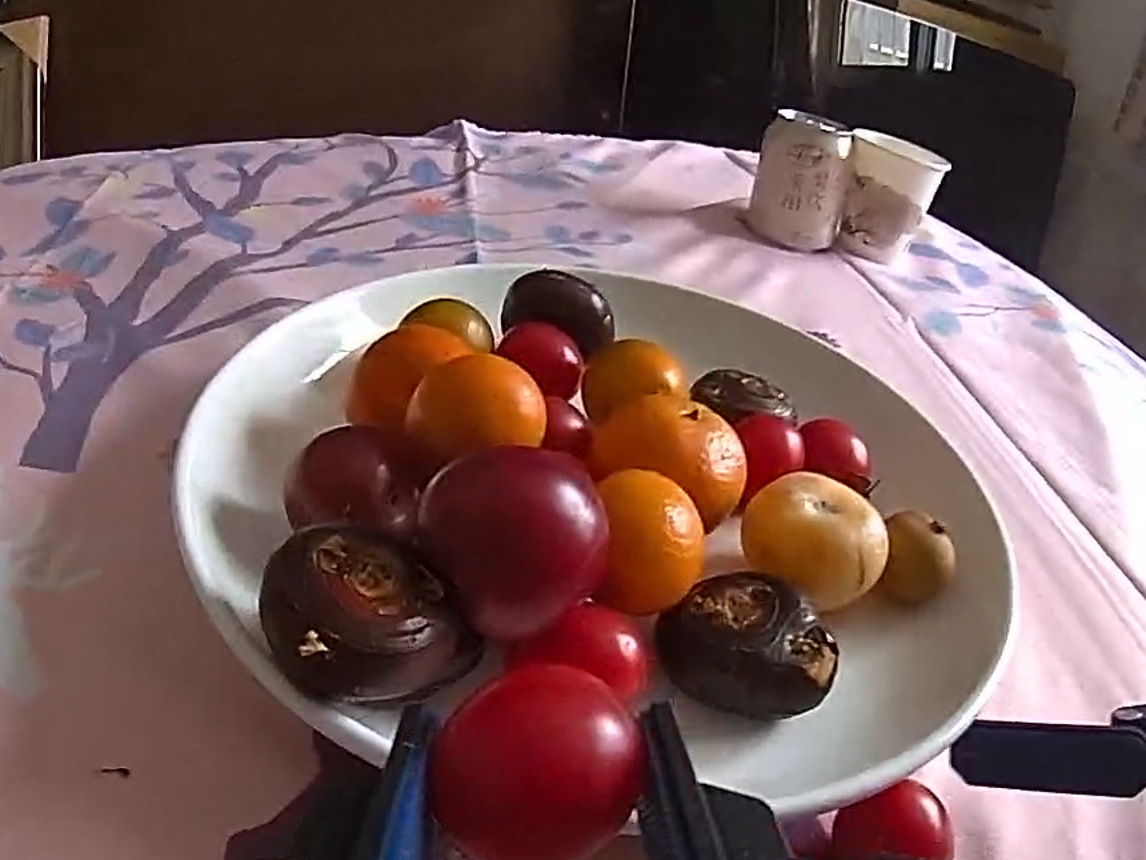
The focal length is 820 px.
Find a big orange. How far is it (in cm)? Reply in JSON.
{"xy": [668, 436], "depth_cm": 22.7}
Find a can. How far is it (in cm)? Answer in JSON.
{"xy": [801, 183], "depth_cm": 49.1}
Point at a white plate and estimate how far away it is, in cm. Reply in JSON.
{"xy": [913, 683], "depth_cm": 20.4}
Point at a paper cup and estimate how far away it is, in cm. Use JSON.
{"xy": [897, 176], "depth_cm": 48.3}
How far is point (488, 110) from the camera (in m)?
1.120
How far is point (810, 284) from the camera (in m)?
0.468
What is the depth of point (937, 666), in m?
0.204
